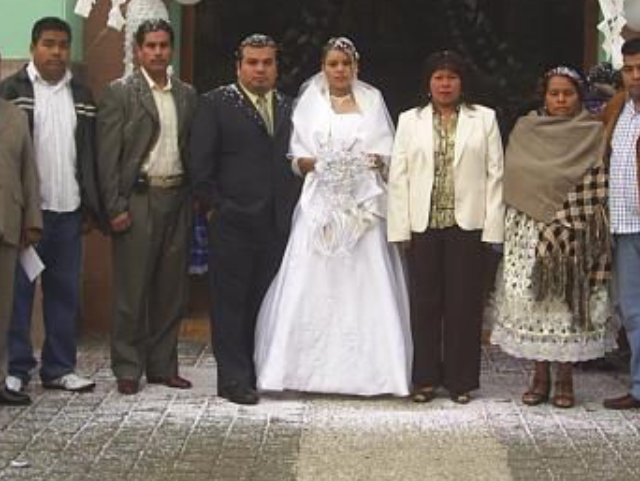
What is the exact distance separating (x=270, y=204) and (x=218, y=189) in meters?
0.28

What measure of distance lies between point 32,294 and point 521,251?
2450 millimetres

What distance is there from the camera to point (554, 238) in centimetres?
624

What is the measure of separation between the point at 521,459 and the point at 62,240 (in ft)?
8.55

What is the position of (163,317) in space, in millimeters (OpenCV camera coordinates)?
(-807, 396, 6842)

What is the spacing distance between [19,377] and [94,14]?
8.51ft

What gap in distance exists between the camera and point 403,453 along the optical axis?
217 inches

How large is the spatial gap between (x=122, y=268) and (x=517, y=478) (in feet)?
8.10

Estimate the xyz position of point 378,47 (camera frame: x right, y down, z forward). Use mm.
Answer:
(424, -1387, 9458)

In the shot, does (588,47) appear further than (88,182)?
Yes

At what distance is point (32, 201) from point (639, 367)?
119 inches

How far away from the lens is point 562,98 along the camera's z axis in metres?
6.33

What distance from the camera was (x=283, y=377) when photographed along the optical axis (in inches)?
259

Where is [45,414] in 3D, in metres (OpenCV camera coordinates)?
(-1.27, 0.81, 6.16)

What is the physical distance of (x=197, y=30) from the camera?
8.88 m

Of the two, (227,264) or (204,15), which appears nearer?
(227,264)

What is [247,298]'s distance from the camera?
263 inches

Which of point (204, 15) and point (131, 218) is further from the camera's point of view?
point (204, 15)

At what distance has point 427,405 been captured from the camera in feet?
21.3

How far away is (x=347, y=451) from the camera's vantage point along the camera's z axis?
5535 millimetres

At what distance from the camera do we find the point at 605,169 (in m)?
6.32
